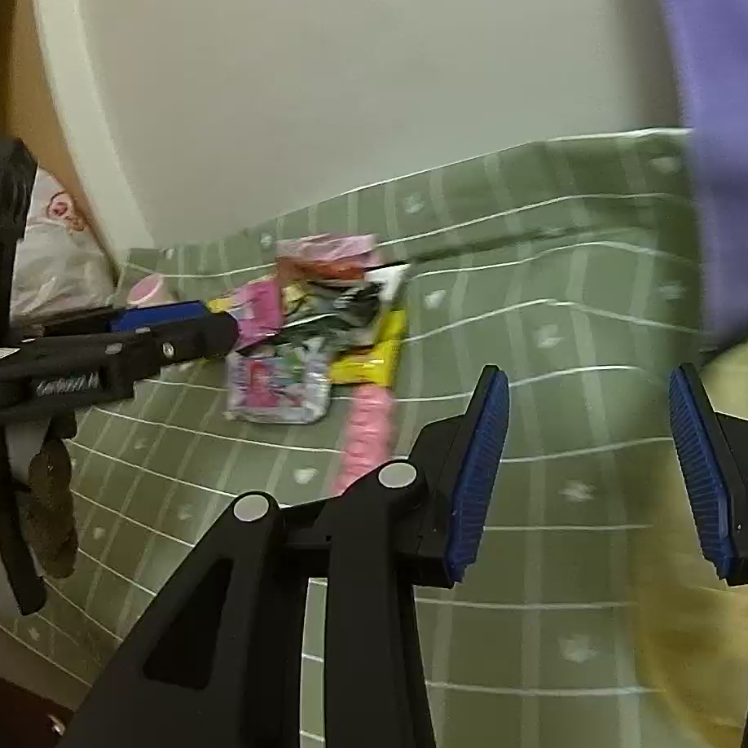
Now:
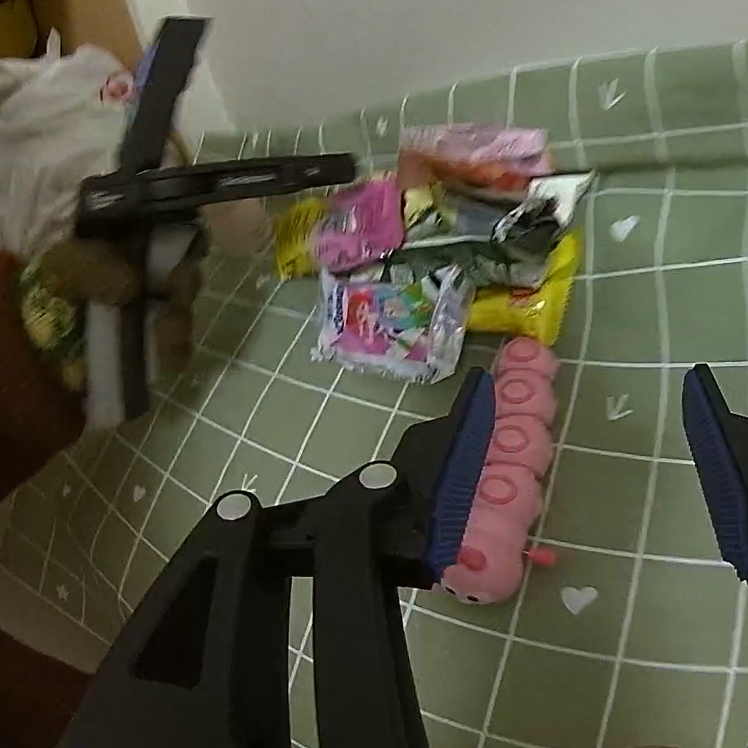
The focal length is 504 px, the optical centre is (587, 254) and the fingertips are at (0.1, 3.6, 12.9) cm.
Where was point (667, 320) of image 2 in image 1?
[467, 361]
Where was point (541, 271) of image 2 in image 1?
[370, 332]
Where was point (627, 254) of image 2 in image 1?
[439, 318]
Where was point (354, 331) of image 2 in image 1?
[254, 391]
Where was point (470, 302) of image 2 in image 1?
[331, 362]
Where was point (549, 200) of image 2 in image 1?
[378, 283]
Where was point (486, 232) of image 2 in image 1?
[333, 308]
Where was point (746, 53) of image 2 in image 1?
[498, 160]
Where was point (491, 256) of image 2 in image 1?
[341, 326]
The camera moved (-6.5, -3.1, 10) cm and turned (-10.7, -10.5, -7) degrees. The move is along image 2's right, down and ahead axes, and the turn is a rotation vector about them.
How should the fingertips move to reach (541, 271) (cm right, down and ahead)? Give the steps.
Same point in image 1: (370, 332)
Lens distortion: too large to triangulate
Depth by eye: about 24.4 cm
Right of the camera = (x - centre x) * depth / focal length = (541 - 587) * 24.4 / 504 = -2.2 cm
Down from the camera = (y - centre y) * depth / focal length = (271 - 254) * 24.4 / 504 = 0.8 cm
Offset = (right, down, depth) - fingertips = (-2.2, 0.8, 24.4) - (0.1, 3.6, 12.9) = (-2.3, -2.8, 11.5) cm
If I closed now, would that point be between the fingertips? no
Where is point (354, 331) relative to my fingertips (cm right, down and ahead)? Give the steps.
Same point in image 1: (254, 391)
Lens distortion: too large to triangulate
Depth by eye: about 26.9 cm
Right of the camera: about -13.6 cm
Down from the camera: about 4.5 cm
Offset = (right, down, depth) - fingertips = (-13.6, 4.5, 26.9) - (0.1, 3.6, 12.9) = (-13.7, 0.9, 14.0) cm
If I closed now, would that point be between the fingertips? no
